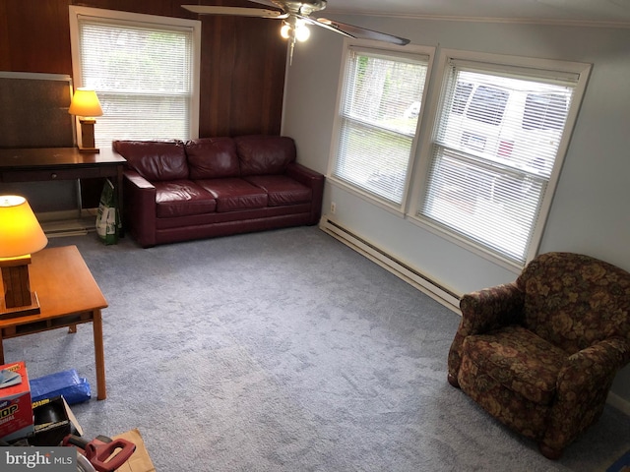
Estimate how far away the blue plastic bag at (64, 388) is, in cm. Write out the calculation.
Edges: (31, 397), (89, 384)
Physical span ≈ 31.1 cm
Span in pixels = √((89 − 31)² + (397 − 384)²) = 59 px
Focal length ≈ 500 px
Depth = focal length × physical span ÷ span in pixels = 500 × 31.1 ÷ 59 = 263.6 cm
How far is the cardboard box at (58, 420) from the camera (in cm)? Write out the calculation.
Edges: (32, 434), (82, 434)
Physical span ≈ 21.5 cm
Span in pixels = 82 − 32 = 50 px
Depth = focal length × physical span ÷ span in pixels = 500 × 21.5 ÷ 50 = 215.0 cm
